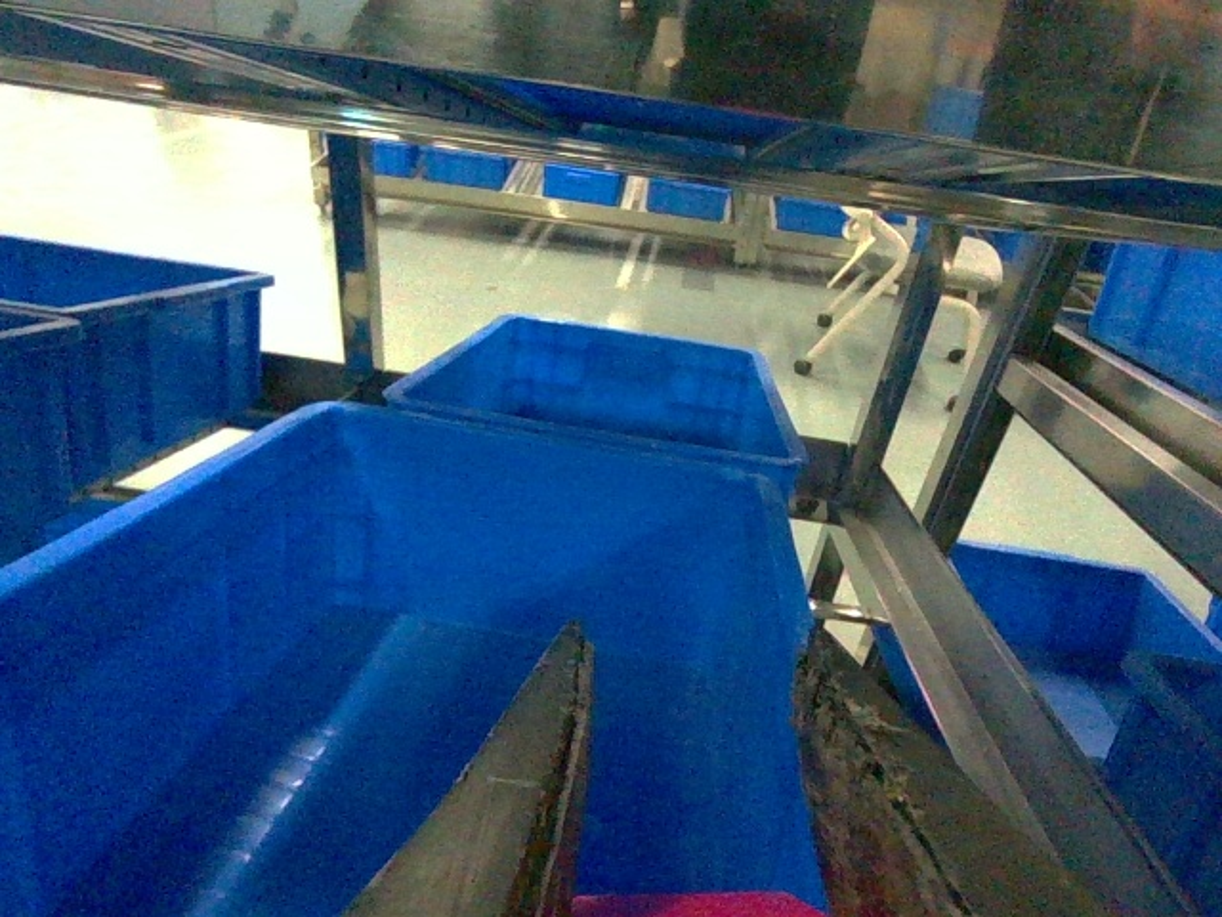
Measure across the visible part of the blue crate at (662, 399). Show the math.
Physical size ~ 34.2 cm
Edge pixels: (450, 351), (793, 429)
Size in pixels = sqrt((793 - 450)**2 + (429 - 351)**2) = 352 px
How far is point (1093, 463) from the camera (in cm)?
65.5
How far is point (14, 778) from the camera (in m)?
0.302
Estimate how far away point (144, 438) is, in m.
0.797
